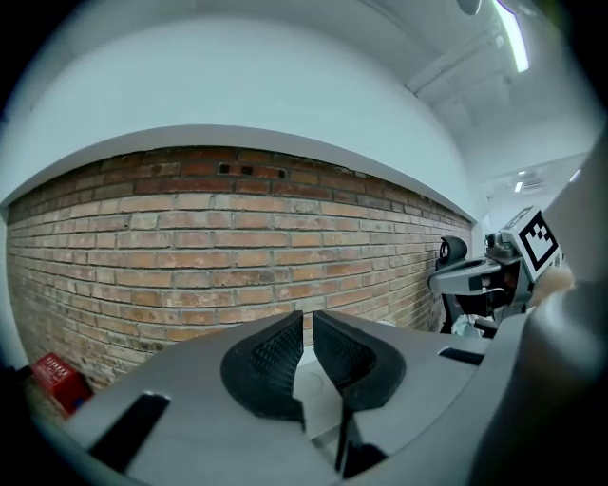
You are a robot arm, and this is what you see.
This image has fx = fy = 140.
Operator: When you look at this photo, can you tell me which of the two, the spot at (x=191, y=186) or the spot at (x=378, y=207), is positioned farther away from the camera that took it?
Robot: spot at (x=378, y=207)
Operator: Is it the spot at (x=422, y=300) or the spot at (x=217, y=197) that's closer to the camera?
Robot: spot at (x=217, y=197)
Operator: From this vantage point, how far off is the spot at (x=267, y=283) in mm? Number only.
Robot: 422
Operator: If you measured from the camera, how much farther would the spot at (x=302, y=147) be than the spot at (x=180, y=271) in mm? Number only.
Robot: 68
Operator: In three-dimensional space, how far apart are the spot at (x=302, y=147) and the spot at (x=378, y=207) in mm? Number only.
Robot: 437
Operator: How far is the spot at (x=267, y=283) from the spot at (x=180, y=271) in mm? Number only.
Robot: 263
